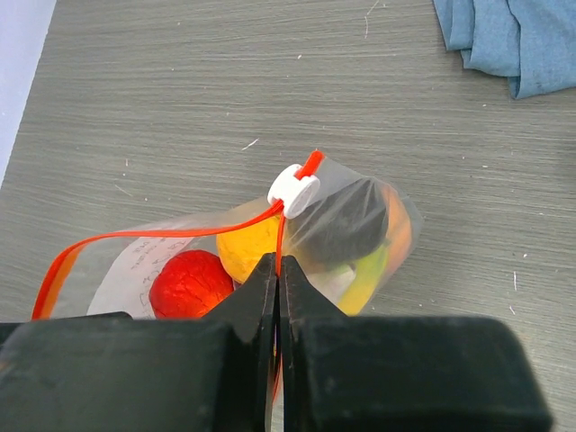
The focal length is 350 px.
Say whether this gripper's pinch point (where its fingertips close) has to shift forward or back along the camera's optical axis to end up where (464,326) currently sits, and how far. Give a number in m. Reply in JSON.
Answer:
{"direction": "back", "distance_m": 0.115}

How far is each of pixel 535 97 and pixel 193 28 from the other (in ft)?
1.407

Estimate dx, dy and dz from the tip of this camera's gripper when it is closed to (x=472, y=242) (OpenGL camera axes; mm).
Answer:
(183, -4, -185)

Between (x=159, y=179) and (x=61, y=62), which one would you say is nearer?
(x=159, y=179)

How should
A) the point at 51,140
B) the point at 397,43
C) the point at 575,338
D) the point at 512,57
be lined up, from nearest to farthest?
the point at 575,338, the point at 512,57, the point at 397,43, the point at 51,140

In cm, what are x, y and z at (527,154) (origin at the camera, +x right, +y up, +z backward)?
(23.2, 6.2, -33.2)

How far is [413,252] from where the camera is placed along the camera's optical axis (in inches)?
13.76

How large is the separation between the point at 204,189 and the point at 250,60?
0.176 meters

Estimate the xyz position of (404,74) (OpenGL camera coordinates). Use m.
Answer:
(0.133, 0.160, -0.384)

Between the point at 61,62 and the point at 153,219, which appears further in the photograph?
the point at 61,62

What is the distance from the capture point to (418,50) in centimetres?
38.4

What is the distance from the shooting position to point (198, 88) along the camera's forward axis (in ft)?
1.545

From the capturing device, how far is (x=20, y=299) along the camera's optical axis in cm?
50.7

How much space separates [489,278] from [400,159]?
143 millimetres

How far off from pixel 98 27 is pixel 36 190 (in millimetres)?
275

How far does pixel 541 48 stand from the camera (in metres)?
0.315

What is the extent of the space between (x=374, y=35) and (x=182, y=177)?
288mm

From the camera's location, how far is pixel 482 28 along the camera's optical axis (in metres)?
0.327

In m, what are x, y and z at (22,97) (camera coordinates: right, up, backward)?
(-0.438, 0.206, -0.589)

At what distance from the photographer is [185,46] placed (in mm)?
492

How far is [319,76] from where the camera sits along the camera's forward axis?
417 mm

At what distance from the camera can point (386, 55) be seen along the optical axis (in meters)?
0.395

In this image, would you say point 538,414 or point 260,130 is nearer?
point 538,414

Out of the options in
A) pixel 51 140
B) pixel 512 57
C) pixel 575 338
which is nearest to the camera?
pixel 575 338

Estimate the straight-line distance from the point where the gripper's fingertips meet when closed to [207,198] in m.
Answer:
0.305

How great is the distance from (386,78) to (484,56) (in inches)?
3.86

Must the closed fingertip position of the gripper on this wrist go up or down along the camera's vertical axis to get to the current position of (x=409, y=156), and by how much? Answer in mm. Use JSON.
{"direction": "up", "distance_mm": 84}
